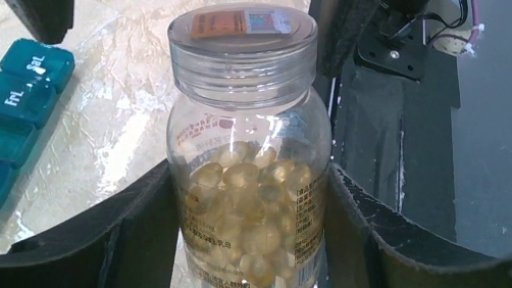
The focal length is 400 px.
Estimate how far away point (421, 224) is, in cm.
30.8
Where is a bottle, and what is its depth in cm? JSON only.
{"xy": [249, 132], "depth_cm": 10.4}
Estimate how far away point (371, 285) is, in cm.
7.3
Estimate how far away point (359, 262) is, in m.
0.083
